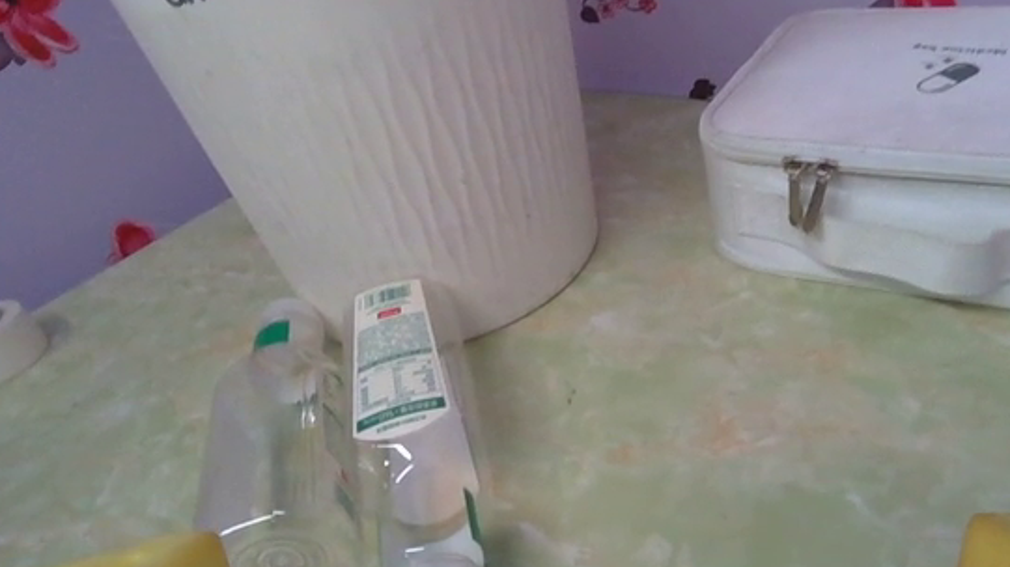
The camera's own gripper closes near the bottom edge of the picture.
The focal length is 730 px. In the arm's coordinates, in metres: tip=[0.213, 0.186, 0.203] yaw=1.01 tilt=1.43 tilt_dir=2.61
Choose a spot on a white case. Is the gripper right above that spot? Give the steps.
White case: pixel (966, 153)
Where the gripper would land: below the image
Error right in the image ≈ 0.166 m
Error up in the image ≈ 0.260 m
Image right, in the arm's axes = (cos(yaw), sin(yaw)) = (cos(1.01), sin(1.01)) = (0.532, 0.847)
Image up, in the arm's axes = (-sin(yaw), cos(yaw)) = (-0.847, 0.532)
Move = error right × image right + error up × image up = 0.166 × (0.532, 0.847) + 0.260 × (-0.847, 0.532) = (-0.132, 0.279) m
Target = tip + move = (0.213, 0.186) + (-0.132, 0.279) = (0.081, 0.465) m
Length of the move = √((-0.132)² + 0.279²) = 0.309 m
Lined up (within 0.02 m)? 0.309 ≥ 0.02, so no
